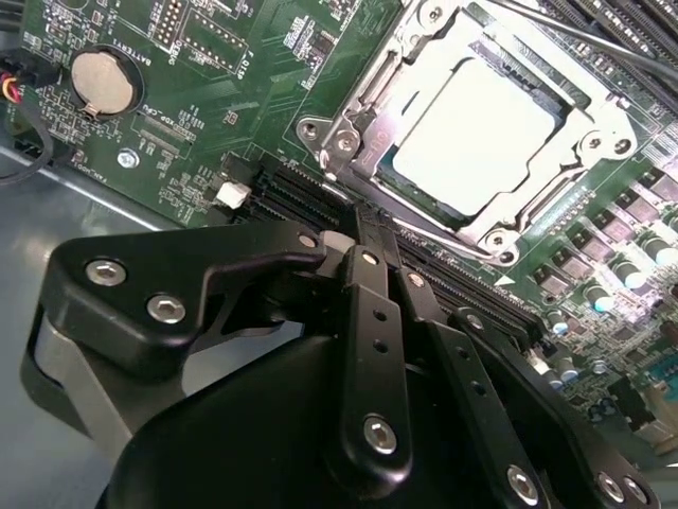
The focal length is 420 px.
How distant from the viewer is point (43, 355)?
0.237 ft

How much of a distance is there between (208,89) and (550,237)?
0.457 ft

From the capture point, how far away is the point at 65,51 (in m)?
0.138

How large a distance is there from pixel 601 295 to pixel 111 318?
0.179 m

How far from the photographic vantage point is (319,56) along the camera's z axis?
0.135 metres

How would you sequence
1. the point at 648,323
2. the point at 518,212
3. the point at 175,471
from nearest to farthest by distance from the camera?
the point at 175,471 < the point at 518,212 < the point at 648,323

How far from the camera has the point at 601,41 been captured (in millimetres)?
127

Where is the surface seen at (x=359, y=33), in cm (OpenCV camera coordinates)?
(0.7, -6.8, 13.1)

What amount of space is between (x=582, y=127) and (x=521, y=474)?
0.115 metres

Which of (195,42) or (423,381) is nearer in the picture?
(423,381)

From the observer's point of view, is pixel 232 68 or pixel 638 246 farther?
pixel 638 246

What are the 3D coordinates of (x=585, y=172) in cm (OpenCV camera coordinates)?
(8.7, -2.8, 14.6)

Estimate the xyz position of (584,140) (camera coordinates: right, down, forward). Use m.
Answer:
(0.082, -0.037, 0.138)

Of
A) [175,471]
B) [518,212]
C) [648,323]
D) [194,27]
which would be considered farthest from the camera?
[648,323]

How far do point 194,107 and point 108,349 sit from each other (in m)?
0.104

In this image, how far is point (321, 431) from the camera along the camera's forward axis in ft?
0.220

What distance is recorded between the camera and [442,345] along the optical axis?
93 mm

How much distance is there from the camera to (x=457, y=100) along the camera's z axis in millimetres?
132

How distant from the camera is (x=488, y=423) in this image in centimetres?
7.5

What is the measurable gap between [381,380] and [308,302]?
42 mm

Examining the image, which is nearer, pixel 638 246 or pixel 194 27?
pixel 194 27

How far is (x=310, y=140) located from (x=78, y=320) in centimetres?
10.2

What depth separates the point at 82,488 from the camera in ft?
0.769
